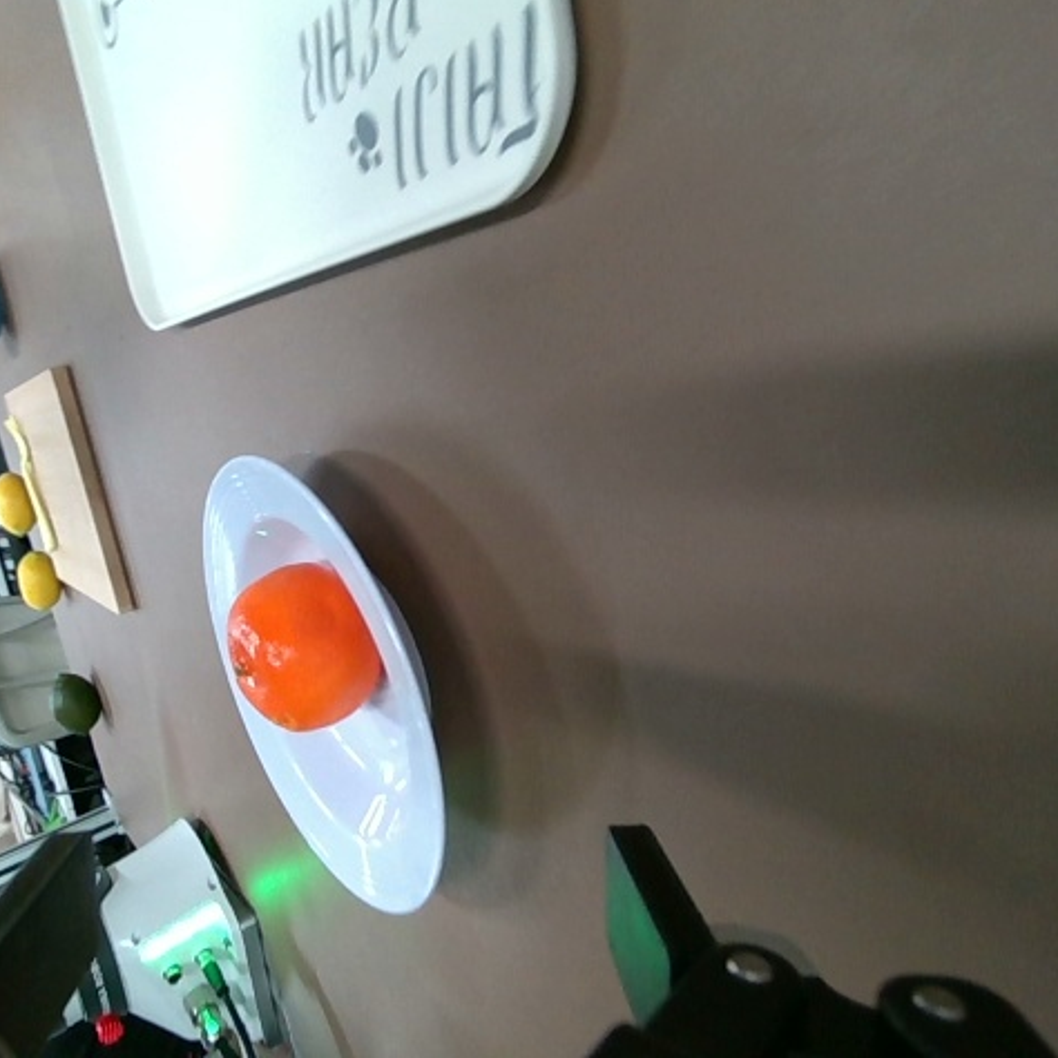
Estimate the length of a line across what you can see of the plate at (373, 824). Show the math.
Physical span ≈ 21.2 cm
Edges: (237, 459), (420, 907)
Span in pixels = √((420 − 237)² + (907 − 459)²) = 484 px
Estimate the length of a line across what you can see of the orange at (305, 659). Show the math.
Physical span ≈ 7.1 cm
Edges: (264, 577), (337, 723)
Span in pixels = √((337 − 264)² + (723 − 577)²) = 163 px
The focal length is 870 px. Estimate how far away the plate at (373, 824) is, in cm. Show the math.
Distance from the camera = focal length × physical span / span in pixels = 870 × 21.2 / 484 = 38.1 cm
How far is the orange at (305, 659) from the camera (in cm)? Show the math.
Distance from the camera = focal length × physical span / span in pixels = 870 × 7.1 / 163 = 37.9 cm
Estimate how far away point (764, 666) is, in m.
0.220
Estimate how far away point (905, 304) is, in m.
0.167
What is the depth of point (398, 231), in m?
0.292
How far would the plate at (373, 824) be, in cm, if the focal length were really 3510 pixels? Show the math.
Distance from the camera = focal length × physical span / span in pixels = 3510 × 21.2 / 484 = 153.7 cm
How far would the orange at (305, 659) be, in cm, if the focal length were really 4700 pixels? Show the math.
Distance from the camera = focal length × physical span / span in pixels = 4700 × 7.1 / 163 = 204.7 cm
